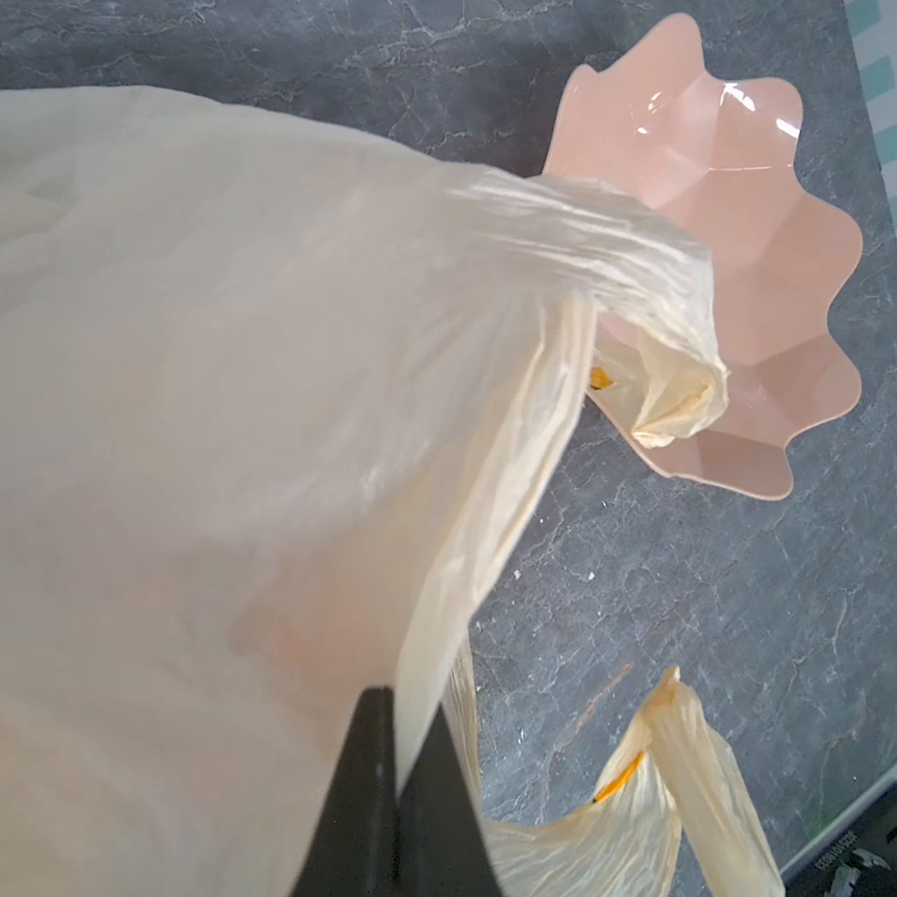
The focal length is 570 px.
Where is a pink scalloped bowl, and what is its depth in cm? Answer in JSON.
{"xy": [687, 138], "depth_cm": 37.1}
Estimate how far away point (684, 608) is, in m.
0.370
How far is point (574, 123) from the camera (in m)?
0.297
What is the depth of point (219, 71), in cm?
28.2
